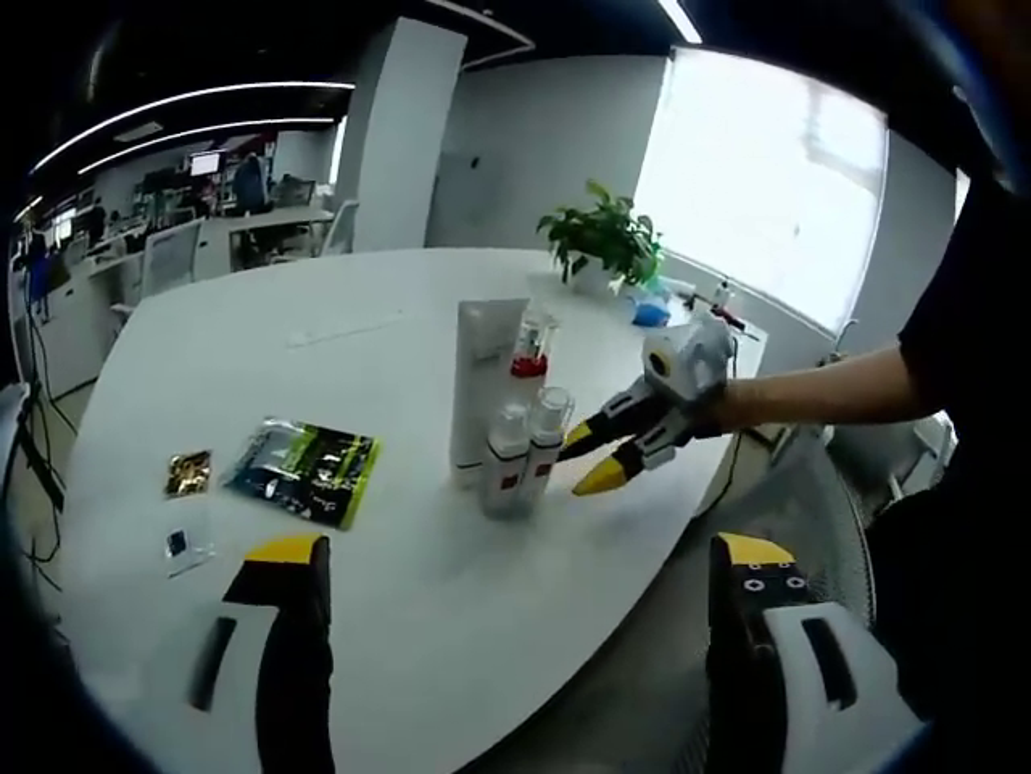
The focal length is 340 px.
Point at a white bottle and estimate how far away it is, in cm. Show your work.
Position in the image: (503, 468)
Edge pixels: (483, 455), (526, 463)
Apparent size = sqrt((526 - 483)^2 + (463 - 455)^2) = 44 px
Real size: about 3.4 cm
Depth = focal length * real size / apparent size = 340 * 3.4 / 44 = 26.3 cm
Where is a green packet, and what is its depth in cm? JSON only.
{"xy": [310, 468], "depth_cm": 28.5}
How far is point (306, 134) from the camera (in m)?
3.31
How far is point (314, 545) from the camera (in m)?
0.09
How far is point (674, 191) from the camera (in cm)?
198.1
